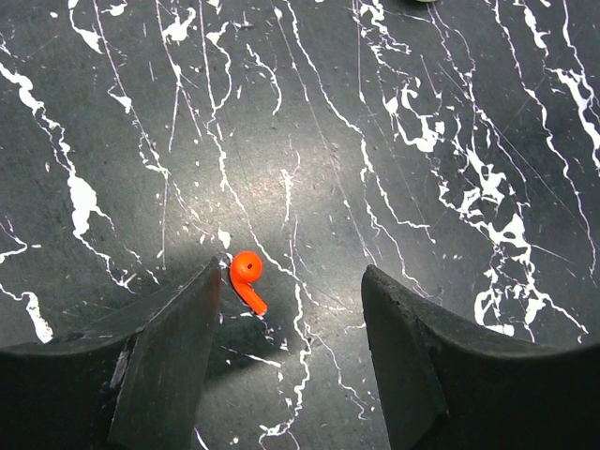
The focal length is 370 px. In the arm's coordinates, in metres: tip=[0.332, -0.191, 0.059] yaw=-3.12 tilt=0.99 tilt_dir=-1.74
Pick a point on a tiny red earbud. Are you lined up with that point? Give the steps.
Tiny red earbud: at (245, 272)
Spot straight below the gripper: (266, 271)
Offset right in the image ~ -0.013 m
Offset up in the image ~ 0.000 m
Image right, in the arm's axes = (cos(yaw), sin(yaw)) = (cos(-3.12), sin(-3.12)) = (-1.000, -0.022)
Image up, in the arm's axes = (-sin(yaw), cos(yaw)) = (0.022, -1.000)
Move = offset right * image right + offset up * image up = -0.013 * (-1.000, -0.022) + 0.000 * (0.022, -1.000) = (0.013, 0.000) m
Target = tip + move = (0.332, -0.191) + (0.013, 0.000) = (0.345, -0.191) m
Distance to move = sqrt(0.013**2 + 0.000**2) = 0.013 m
Lined up (within 0.02 m)? 0.013 < 0.02, so yes
